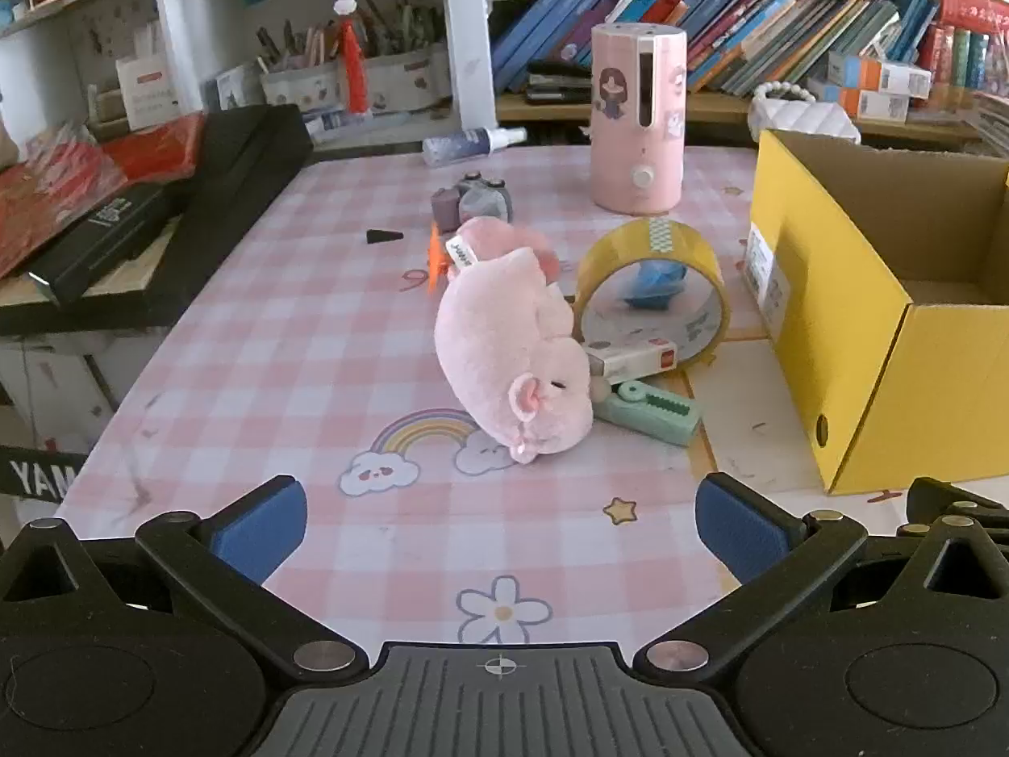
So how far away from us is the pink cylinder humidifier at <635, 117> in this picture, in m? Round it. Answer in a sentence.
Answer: In this image, the depth of the pink cylinder humidifier at <635, 117> is roughly 0.47 meters.
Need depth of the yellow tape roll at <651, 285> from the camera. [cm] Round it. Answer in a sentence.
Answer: Measured from the camera, the yellow tape roll at <651, 285> is 40 centimeters away.
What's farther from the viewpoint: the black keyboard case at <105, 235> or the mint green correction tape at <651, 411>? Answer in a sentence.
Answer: Of the black keyboard case at <105, 235> and the mint green correction tape at <651, 411>, the one sitting further away is the black keyboard case.
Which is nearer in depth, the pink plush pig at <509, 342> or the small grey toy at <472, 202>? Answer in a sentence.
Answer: Of the two, the pink plush pig at <509, 342> and the small grey toy at <472, 202>, the one nearest the camera is the pink plush pig.
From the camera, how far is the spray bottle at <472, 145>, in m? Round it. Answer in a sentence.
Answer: The depth of the spray bottle at <472, 145> is 0.64 meters.
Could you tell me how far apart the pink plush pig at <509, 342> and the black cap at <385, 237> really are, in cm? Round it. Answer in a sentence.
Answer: The pink plush pig at <509, 342> and the black cap at <385, 237> sit about 26 centimeters from each other.
